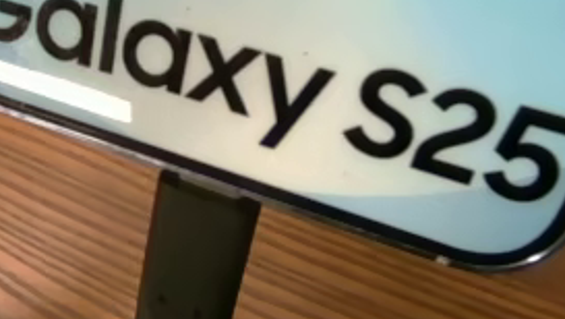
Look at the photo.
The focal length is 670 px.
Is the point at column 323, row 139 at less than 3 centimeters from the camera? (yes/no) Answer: No.
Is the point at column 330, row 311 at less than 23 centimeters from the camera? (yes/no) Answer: No.
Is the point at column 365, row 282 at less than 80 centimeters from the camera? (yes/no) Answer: Yes.
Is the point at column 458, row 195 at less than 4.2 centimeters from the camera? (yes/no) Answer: No.
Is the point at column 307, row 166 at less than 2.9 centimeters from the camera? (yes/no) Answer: No.
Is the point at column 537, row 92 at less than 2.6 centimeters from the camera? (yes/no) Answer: No.
